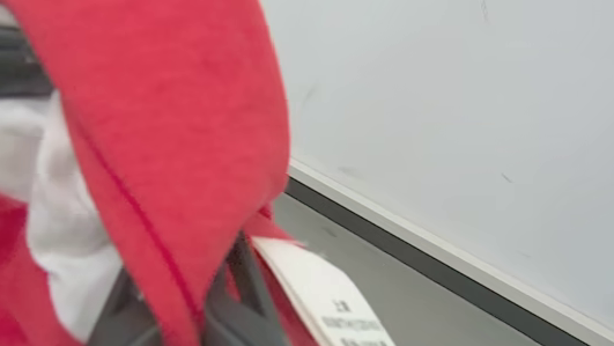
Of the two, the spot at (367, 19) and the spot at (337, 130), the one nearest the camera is the spot at (367, 19).
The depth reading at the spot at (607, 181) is 25.3 in.
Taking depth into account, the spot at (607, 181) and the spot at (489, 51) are 7.1 in apart.
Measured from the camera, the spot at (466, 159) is 29.5 in away.
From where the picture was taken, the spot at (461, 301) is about 31.9 in away.
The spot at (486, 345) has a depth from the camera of 29.5 in.
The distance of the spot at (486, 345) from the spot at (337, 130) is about 14.2 in.
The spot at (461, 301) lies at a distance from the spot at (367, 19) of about 15.7 in.
